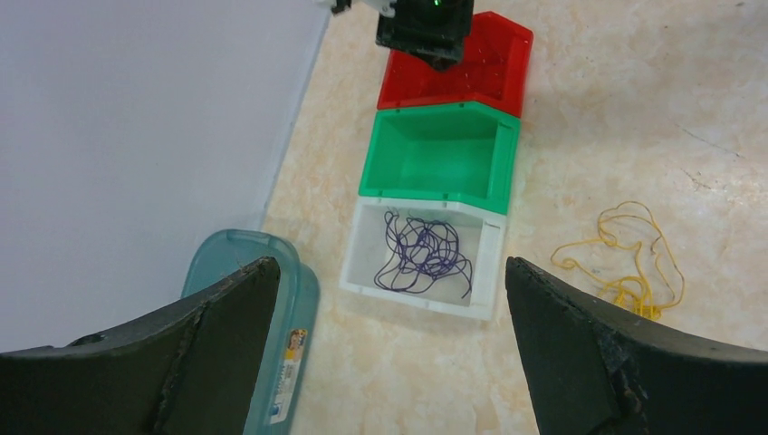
Which lateral direction should the end effector move to get clear of the white bin seen at [478, 224]?
(a) right (b) left
Answer:
(b) left
Which direction in the image, down or up, should the white bin seen at [478, 224] be moved toward the teal plastic tub seen at [444, 147]?
(a) up (b) down
Answer:
(a) up
Hey, can you tell whether the gripper is left or right of the teal plastic tub seen at [444, 147] in this picture?
(a) right (b) left
Answer:
(b) left
